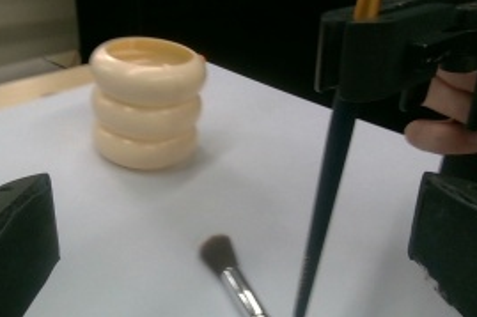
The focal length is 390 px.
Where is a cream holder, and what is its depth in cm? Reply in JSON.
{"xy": [149, 71], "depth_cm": 30.7}
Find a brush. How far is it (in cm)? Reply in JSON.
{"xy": [217, 252], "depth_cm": 26.6}
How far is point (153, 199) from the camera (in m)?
0.327
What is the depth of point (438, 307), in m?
0.268
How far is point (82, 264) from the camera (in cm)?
25.8
